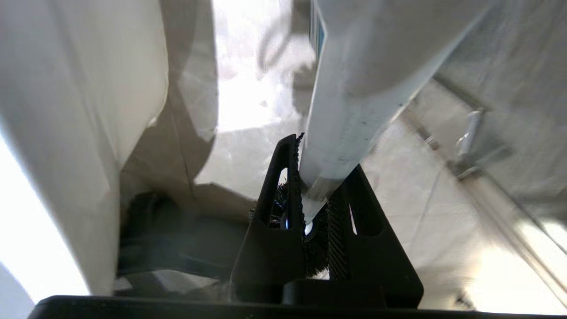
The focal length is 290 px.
From the lens, pixel [184, 58] is about 52.0 cm away.
For pixel [234, 149] versus pixel [85, 269], the deeper object is pixel [234, 149].
The scene depth at pixel [79, 122] is 23.2 cm.
Pixel [201, 203] has a depth from the camera of 69.8 cm.
